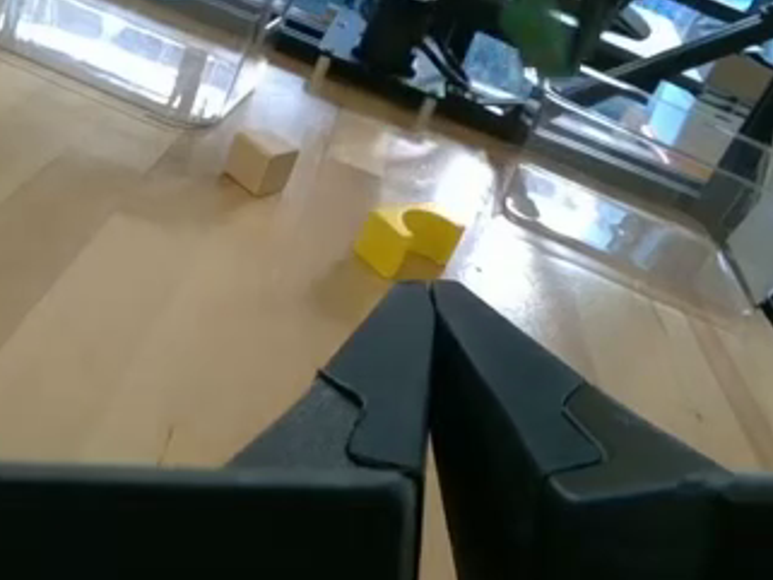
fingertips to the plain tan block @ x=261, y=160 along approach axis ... 36.4 cm
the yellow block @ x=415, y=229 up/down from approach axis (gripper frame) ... 14.0 cm down
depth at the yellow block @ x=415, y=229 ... 48.8 cm
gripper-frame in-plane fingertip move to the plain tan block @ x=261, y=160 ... 7.1 cm left, 9.8 cm down
